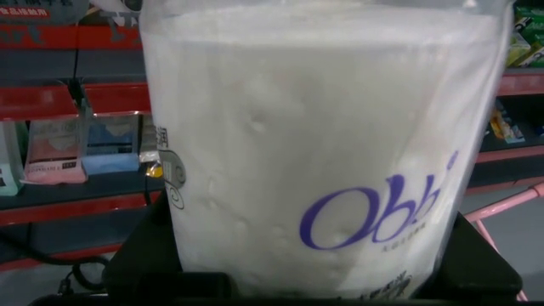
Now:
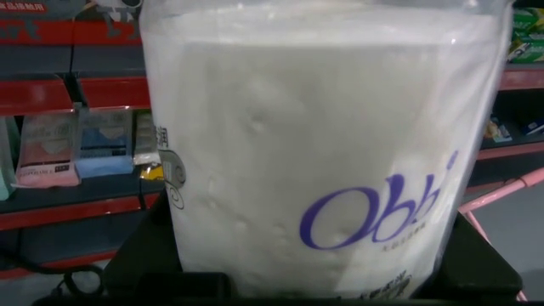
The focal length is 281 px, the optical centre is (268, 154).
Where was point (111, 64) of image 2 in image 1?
[115, 69]
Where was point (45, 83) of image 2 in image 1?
[49, 89]
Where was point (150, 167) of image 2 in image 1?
[156, 165]
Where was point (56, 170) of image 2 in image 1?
[63, 167]
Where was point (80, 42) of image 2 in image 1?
[84, 47]
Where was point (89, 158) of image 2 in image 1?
[96, 155]
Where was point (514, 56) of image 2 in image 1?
[533, 60]
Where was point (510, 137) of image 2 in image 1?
[523, 138]
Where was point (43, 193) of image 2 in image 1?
[51, 189]
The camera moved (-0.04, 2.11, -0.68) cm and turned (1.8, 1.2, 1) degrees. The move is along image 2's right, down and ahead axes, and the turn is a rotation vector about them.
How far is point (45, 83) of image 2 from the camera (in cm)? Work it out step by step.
In image 1: (49, 89)
Lens distortion: small
Corrected for the turn = (49, 89) rotated by (-1.8, -1.2, -1) degrees = (40, 101)
Disparity in y = 101 − 83 = 18 px
Pixels from centre = 101 − 154 = -53 px
Depth = (focal length × move down − pixels from centre × move ahead) / disparity = (281 × 2.11 − (-53) × (-0.68)) / 18 = (592.91 − 36.04) / 18 = 556.87 / 18 = 30.9 cm
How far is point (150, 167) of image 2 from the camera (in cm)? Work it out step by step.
In image 1: (156, 165)
Lens distortion: small
Corrected for the turn = (156, 165) rotated by (-1.8, -1.2, -1) degrees = (149, 176)
Disparity in y = 176 − 167 = 9 px, too small to triangulate
Depth by eye ≈ 69.3 cm
